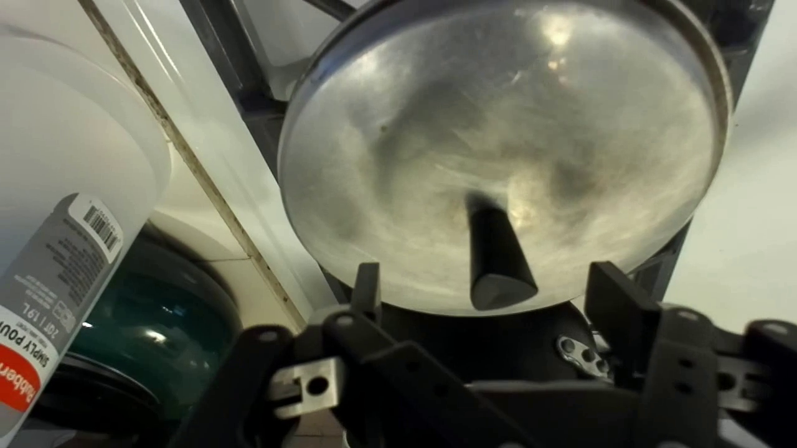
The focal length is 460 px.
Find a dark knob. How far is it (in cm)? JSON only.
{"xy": [498, 255], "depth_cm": 14.4}
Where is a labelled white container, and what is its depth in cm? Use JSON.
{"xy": [75, 143], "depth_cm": 21.8}
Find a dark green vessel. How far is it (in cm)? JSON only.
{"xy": [162, 329], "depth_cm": 31.7}
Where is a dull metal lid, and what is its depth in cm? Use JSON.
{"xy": [423, 149], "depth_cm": 14.5}
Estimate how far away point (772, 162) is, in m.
0.263
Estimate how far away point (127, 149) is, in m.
0.244
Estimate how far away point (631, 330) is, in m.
0.133
